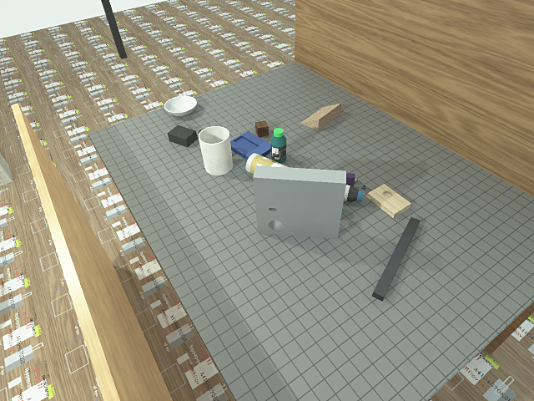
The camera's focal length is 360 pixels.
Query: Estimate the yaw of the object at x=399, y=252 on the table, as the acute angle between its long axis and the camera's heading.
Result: Approximately 35°
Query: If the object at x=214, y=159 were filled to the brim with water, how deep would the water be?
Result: Approximately 11.7 cm
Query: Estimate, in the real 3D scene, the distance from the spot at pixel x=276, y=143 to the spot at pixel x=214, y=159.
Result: Approximately 19.5 cm
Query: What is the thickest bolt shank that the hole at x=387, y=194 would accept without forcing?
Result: Approximately 2.7 cm
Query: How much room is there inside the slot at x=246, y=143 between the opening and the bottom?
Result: Approximately 0.6 cm
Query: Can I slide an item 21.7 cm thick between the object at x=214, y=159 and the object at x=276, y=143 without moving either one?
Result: No
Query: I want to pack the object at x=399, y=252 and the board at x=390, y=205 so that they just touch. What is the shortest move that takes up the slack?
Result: Approximately 3.3 cm
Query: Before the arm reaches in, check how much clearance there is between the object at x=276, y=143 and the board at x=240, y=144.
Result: Approximately 1.5 cm
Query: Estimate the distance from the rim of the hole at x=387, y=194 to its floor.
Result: Approximately 0.8 cm
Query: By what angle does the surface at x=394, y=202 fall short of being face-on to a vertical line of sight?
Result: Approximately 1°
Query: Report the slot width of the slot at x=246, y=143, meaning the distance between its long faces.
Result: Approximately 3.9 cm
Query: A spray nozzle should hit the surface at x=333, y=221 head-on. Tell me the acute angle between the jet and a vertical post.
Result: Approximately 90°
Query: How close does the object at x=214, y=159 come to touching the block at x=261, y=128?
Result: Approximately 12.6 cm
